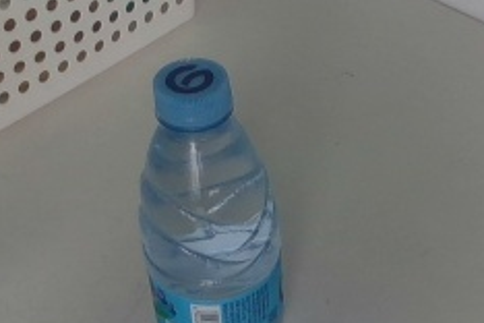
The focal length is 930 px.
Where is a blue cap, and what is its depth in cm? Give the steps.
Location: (193, 87)
Opposite edges: (156, 94), (230, 94)
Size in pixels = 230 - 156 = 74 px
Physical size: about 3.0 cm
Distance = focal length * physical size / size in pixels = 930 * 3.0 / 74 = 37.7 cm
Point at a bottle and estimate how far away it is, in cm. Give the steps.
Location: (205, 193)
Opposite edges: (142, 225), (274, 204)
Size in pixels = sqrt((274 - 142)^2 + (225 - 204)^2) = 134 px
Physical size: about 6.0 cm
Distance = focal length * physical size / size in pixels = 930 * 6.0 / 134 = 41.6 cm
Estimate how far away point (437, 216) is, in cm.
54.8
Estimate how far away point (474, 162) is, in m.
0.582
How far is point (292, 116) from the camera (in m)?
0.621
